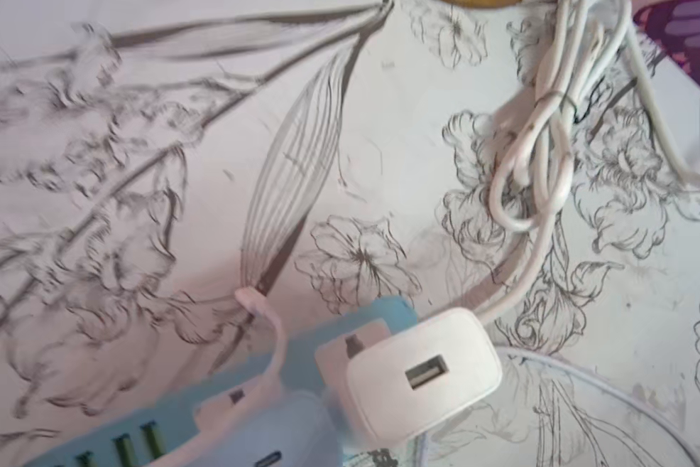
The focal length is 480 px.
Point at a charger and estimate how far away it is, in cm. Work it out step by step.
Location: (417, 377)
Endpoints: (346, 416), (490, 340)
Size in pixels = √((490 - 346)² + (416 - 340)²) = 163 px
Real size ≈ 4.8 cm
Depth = focal length · real size / size in pixels = 480 · 4.8 / 163 = 14.1 cm
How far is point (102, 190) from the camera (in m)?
0.230
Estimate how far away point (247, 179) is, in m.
0.248
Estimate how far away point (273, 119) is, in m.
0.265
